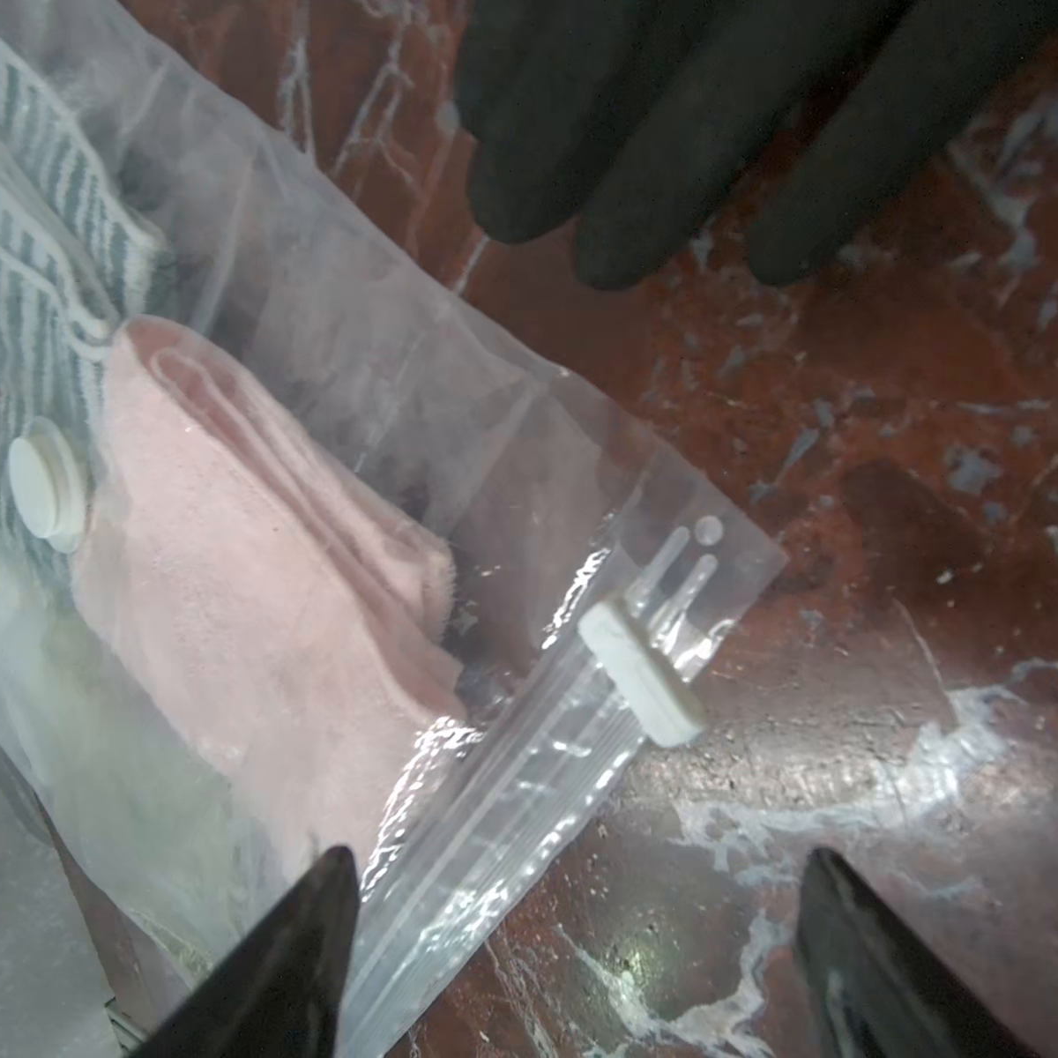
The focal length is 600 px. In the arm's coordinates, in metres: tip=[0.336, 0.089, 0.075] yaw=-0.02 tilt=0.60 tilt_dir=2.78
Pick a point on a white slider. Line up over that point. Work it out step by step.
White slider: at (639, 674)
Where the gripper would land: (726, 685)
Error right in the picture ≈ -0.008 m
Error up in the picture ≈ 0.015 m
Picture right, in the arm's axes = (cos(yaw), sin(yaw)) = (cos(-0.02), sin(-0.02)) = (1.000, -0.020)
Picture up, in the arm's axes = (-sin(yaw), cos(yaw)) = (0.020, 1.000)
Move = error right × picture right + error up × picture up = -0.008 × (1.000, -0.020) + 0.015 × (0.020, 1.000) = (-0.008, 0.015) m
New position = tip + move = (0.336, 0.089) + (-0.008, 0.015) = (0.328, 0.104) m
Length of the move = √((-0.008)² + 0.015²) = 0.017 m
Already lined up (within 0.02 m)? 0.017 < 0.02, so yes
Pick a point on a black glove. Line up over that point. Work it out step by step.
Black glove: at (663, 139)
Where the gripper would land: (726, 685)
Error right in the picture ≈ -0.012 m
Error up in the picture ≈ 0.110 m
Picture right, in the arm's axes = (cos(yaw), sin(yaw)) = (cos(-0.02), sin(-0.02)) = (1.000, -0.020)
Picture up, in the arm's axes = (-sin(yaw), cos(yaw)) = (0.020, 1.000)
Move = error right × picture right + error up × picture up = -0.012 × (1.000, -0.020) + 0.110 × (0.020, 1.000) = (-0.010, 0.110) m
New position = tip + move = (0.336, 0.089) + (-0.010, 0.110) = (0.326, 0.199) m
Length of the move = √((-0.010)² + 0.110²) = 0.110 m
Already lined up (within 0.02 m)? 0.110 ≥ 0.02, so no
